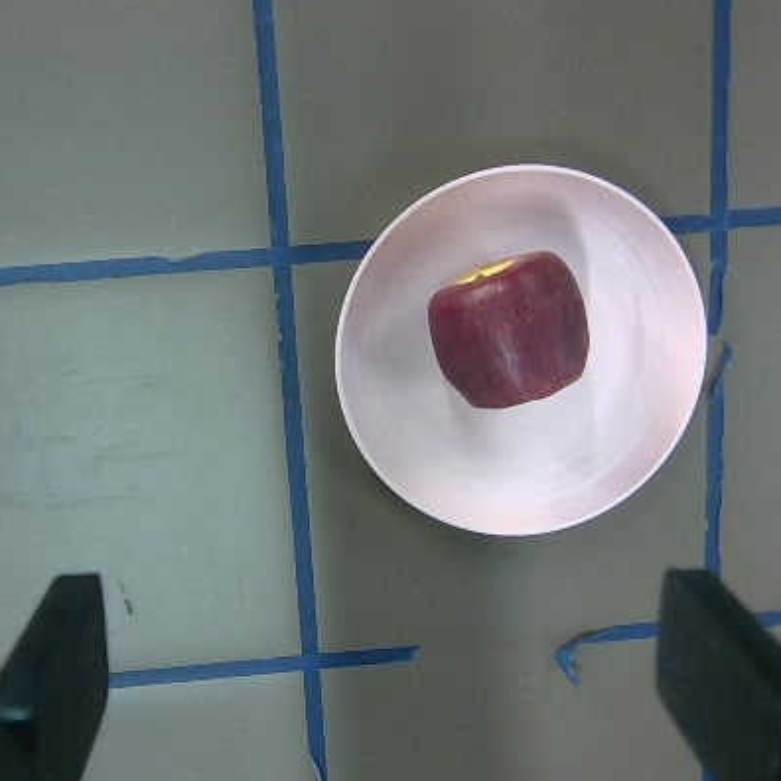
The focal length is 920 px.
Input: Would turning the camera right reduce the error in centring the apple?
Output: Yes.
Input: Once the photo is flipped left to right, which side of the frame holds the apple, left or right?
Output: Left.
